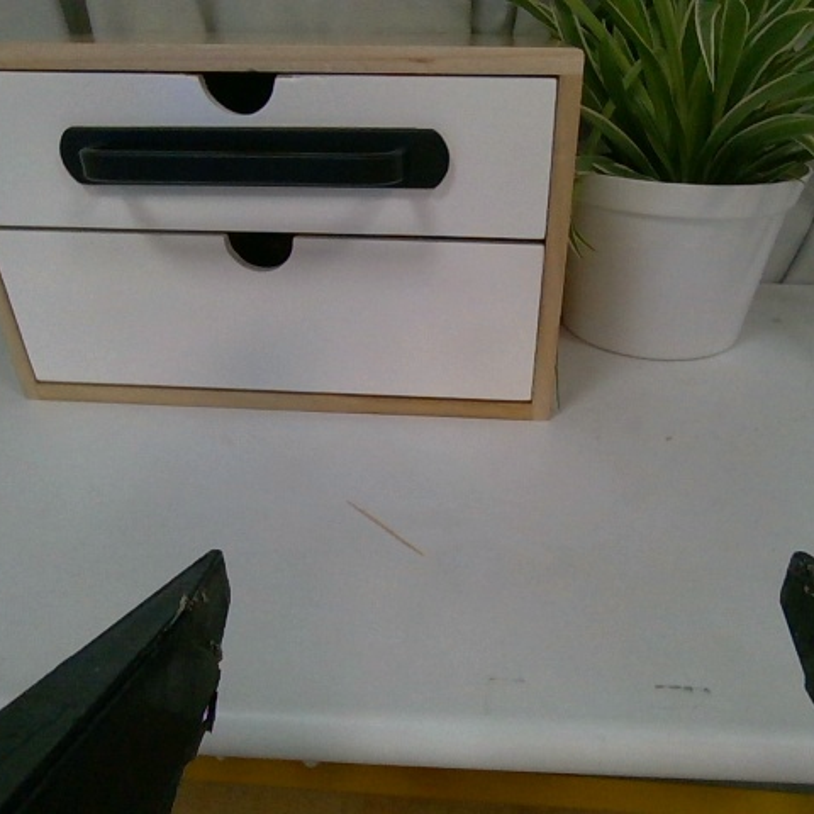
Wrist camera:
The gap from the gripper tips to the thin stick at column 387, row 528 is around 250mm.
